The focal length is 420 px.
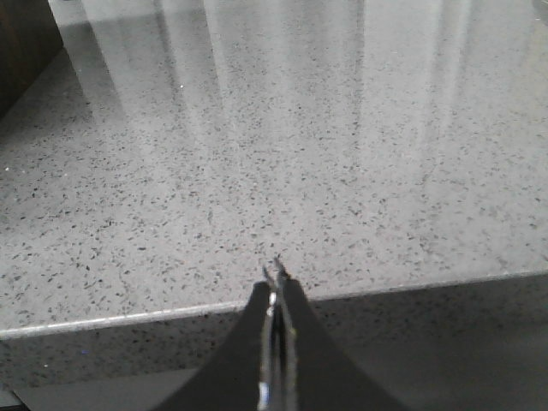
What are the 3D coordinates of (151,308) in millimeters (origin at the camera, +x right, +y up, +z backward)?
(-51, -45, -171)

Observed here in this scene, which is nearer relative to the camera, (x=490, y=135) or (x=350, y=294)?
(x=350, y=294)

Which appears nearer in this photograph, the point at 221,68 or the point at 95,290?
the point at 95,290

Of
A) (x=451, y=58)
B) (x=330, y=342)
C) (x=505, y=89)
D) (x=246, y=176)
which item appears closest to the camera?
(x=330, y=342)

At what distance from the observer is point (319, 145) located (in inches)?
10.20

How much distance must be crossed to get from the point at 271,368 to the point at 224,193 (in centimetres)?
15.3

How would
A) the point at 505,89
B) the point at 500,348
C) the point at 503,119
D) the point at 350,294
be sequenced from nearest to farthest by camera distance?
the point at 350,294, the point at 500,348, the point at 503,119, the point at 505,89

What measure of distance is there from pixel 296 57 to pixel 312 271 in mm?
257

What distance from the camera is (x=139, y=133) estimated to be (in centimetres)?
29.3

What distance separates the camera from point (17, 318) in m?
0.173

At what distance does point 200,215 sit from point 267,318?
0.428ft

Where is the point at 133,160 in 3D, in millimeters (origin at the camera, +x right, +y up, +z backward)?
(-91, 23, -264)

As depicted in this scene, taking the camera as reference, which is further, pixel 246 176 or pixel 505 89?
pixel 505 89

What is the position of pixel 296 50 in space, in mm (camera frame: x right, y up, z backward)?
(18, 137, -396)

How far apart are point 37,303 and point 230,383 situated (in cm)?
14.5

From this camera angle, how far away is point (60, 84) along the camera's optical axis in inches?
14.83

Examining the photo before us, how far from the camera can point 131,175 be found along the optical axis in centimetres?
25.1

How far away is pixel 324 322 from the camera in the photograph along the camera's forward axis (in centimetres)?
17.4

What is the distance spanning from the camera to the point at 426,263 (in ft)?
0.581

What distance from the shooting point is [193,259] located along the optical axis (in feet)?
0.625

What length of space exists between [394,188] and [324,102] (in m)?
0.112

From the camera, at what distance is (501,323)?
18.1 centimetres

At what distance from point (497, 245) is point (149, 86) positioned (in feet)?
0.953
